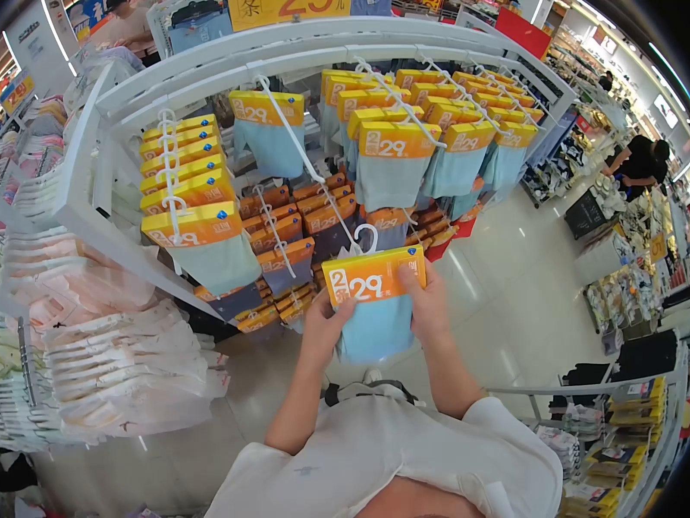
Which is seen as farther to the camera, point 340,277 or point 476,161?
point 476,161

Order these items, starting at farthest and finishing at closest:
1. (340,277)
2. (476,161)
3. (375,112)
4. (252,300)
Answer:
(252,300)
(476,161)
(375,112)
(340,277)

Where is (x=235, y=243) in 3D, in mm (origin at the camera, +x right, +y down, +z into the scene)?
(-158, -23, 363)

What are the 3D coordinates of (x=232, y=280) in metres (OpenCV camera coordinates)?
(-0.194, 0.037, 0.430)

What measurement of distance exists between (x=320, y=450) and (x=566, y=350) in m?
2.909

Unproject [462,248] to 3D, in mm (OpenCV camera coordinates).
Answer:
(902, -88, 1898)

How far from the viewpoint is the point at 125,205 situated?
0.556 m

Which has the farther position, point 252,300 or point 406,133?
point 252,300

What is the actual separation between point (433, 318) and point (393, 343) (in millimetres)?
89

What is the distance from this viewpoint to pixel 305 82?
0.512 metres

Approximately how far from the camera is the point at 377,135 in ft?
1.295

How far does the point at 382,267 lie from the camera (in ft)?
1.139

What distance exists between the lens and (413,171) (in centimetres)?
46.7

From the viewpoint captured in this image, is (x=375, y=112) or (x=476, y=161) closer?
(x=375, y=112)

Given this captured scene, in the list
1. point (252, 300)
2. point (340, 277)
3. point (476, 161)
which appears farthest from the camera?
point (252, 300)

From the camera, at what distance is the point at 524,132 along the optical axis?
48.8 cm

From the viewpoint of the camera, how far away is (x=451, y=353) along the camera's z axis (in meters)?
0.346

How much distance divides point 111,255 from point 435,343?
47.9 centimetres

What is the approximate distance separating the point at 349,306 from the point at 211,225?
213 millimetres

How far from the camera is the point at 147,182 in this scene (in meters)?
0.304

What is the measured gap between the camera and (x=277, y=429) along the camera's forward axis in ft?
1.191

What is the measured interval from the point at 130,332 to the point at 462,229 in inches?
48.87

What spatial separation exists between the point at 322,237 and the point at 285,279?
0.492 feet
